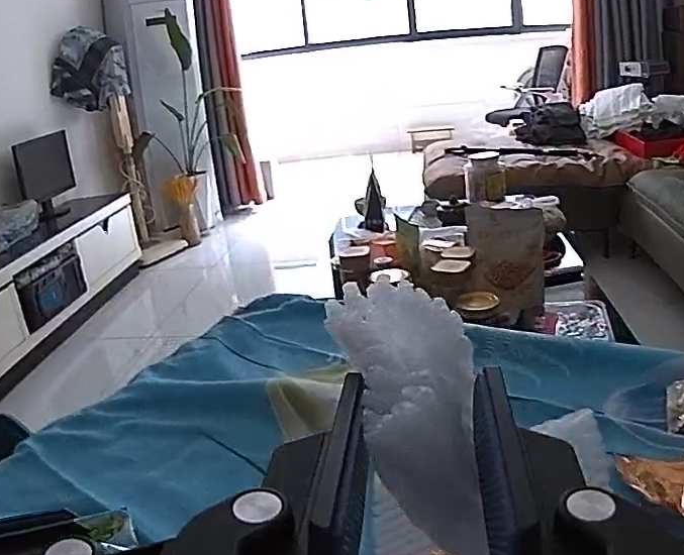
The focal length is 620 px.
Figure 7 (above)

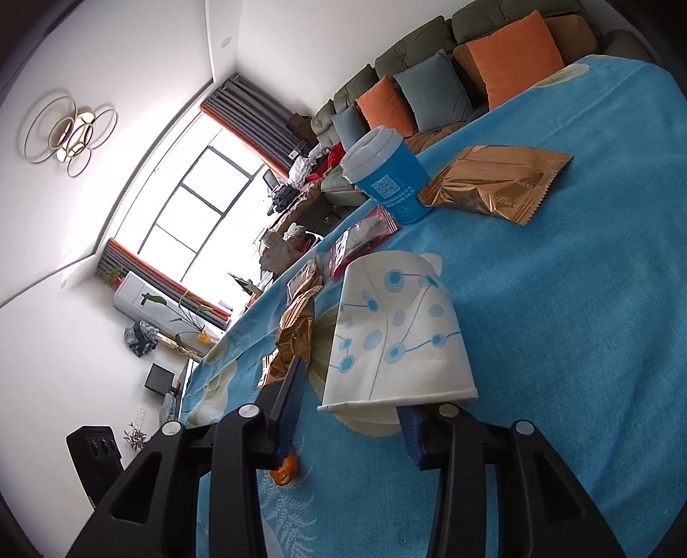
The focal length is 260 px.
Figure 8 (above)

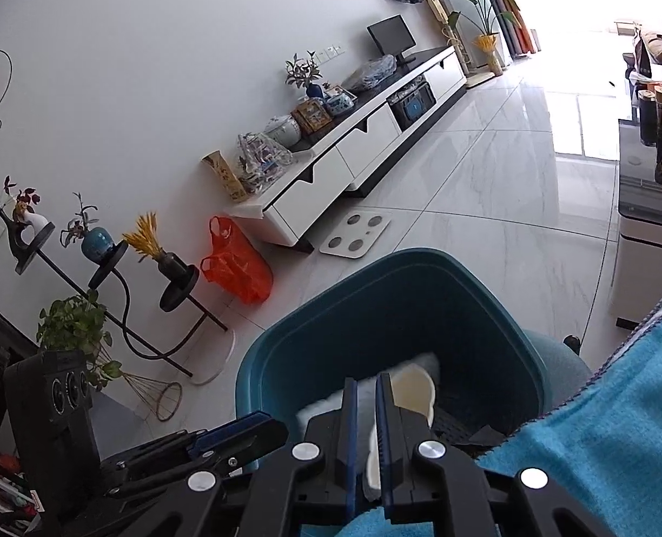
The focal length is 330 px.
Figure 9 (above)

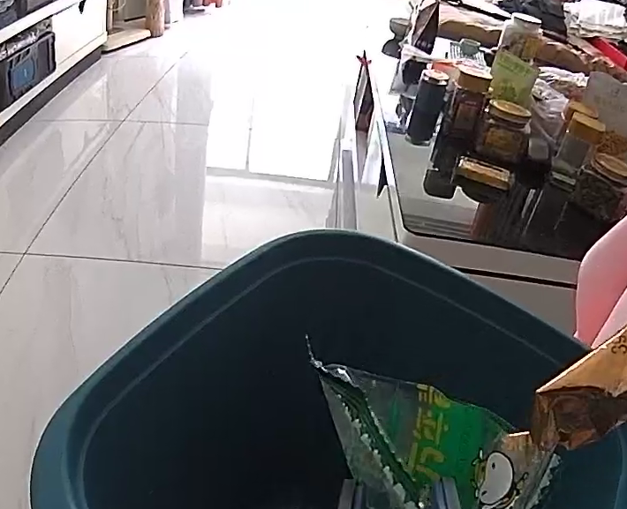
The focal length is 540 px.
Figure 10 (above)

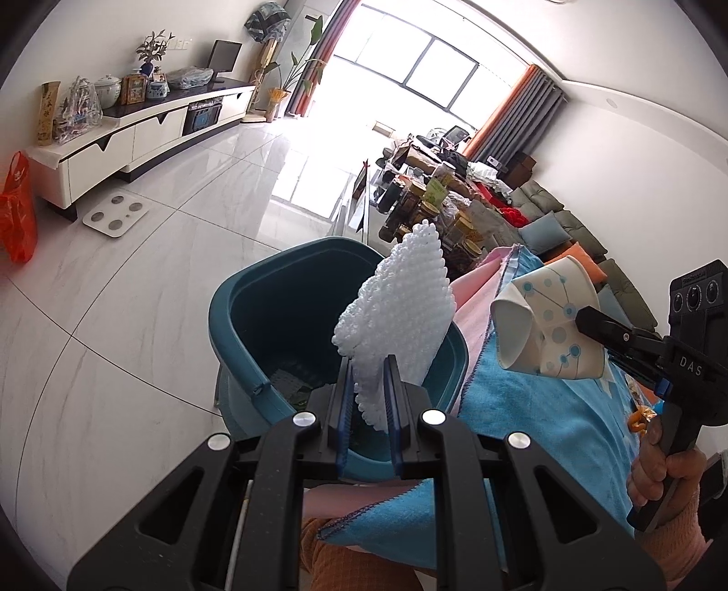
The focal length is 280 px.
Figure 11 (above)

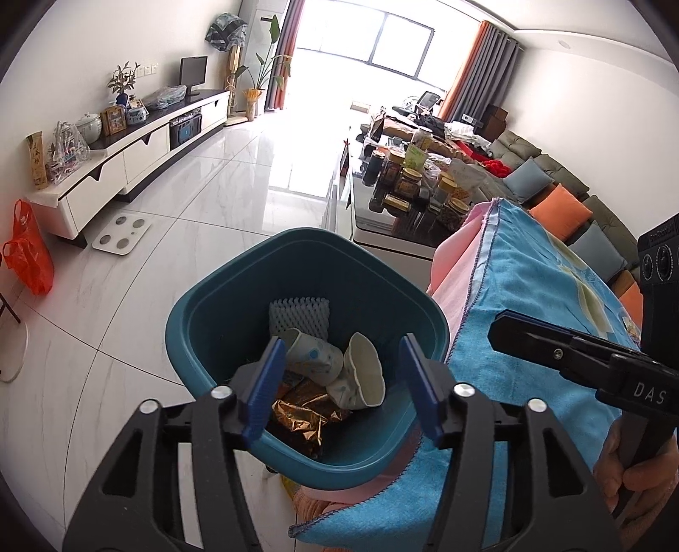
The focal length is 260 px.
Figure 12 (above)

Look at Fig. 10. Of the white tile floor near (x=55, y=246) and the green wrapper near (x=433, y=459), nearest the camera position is the green wrapper.
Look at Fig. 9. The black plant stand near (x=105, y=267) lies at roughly 101 cm from the camera.
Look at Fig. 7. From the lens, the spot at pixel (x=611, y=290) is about 205 cm away.
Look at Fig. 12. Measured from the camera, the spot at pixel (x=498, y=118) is 236 cm away.
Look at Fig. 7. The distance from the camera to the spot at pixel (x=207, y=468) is 37 cm.
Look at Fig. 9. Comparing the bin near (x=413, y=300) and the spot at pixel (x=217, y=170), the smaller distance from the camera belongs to the bin near (x=413, y=300).
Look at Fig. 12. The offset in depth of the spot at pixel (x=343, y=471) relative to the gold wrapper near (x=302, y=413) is -12 cm.
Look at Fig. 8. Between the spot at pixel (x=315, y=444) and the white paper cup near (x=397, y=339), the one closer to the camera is the white paper cup near (x=397, y=339).
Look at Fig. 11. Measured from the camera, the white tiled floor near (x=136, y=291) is 70 cm away.
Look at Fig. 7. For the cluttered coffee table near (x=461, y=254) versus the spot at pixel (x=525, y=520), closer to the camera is the spot at pixel (x=525, y=520).
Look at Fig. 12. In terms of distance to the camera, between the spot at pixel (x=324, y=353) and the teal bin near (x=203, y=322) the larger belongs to the spot at pixel (x=324, y=353).
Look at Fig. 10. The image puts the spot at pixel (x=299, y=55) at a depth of 262 cm.
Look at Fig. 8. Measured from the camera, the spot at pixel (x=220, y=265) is 443 cm away.
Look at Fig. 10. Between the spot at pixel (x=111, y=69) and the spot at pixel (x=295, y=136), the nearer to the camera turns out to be the spot at pixel (x=295, y=136).
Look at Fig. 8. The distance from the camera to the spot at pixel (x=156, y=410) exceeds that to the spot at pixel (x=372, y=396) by 183 cm.
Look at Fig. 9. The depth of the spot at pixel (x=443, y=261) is 23 cm.
